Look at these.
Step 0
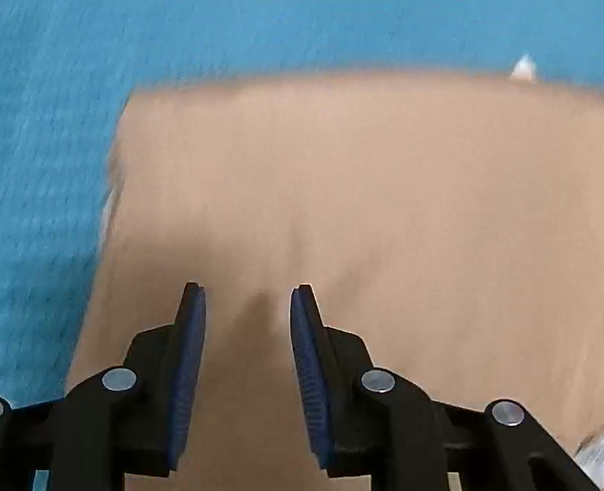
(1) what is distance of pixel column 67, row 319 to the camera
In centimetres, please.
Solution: 19.6 cm
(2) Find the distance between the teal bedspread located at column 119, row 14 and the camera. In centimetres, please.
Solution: 26.2 cm
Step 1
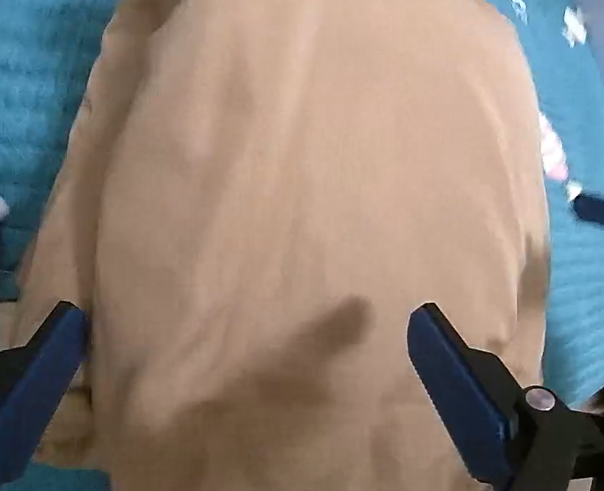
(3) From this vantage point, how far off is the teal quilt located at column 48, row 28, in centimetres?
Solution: 17.1 cm
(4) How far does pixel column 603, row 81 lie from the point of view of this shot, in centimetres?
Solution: 61.6 cm
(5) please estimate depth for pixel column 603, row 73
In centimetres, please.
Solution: 61.4 cm
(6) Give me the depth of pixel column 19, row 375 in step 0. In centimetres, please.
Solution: 18.1 cm
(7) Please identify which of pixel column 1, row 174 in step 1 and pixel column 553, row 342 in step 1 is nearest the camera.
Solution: Pixel column 1, row 174 in step 1
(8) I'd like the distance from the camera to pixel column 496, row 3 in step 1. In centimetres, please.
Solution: 43.5 cm
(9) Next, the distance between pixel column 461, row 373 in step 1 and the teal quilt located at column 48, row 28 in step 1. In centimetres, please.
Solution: 22.4 cm
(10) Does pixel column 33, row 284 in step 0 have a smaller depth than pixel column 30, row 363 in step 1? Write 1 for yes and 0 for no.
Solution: 0
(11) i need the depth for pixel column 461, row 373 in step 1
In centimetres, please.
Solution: 8.9 cm
